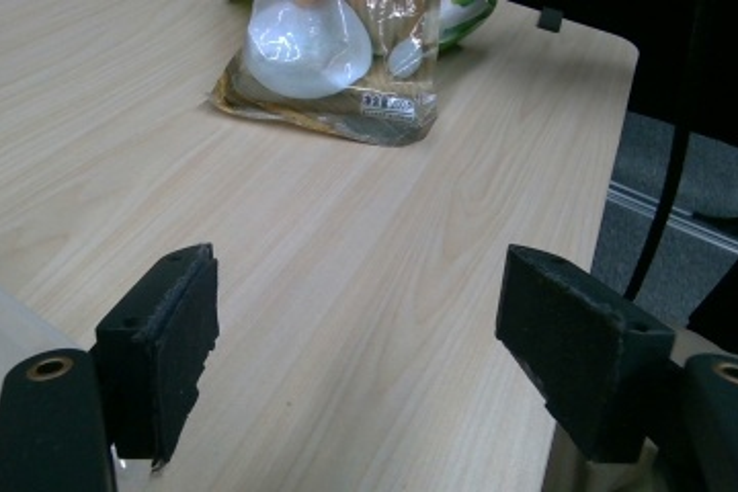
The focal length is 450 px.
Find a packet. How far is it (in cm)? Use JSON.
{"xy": [331, 68], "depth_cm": 27.3}
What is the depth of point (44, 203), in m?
0.231
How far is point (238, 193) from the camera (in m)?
0.248
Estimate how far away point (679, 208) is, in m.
1.237
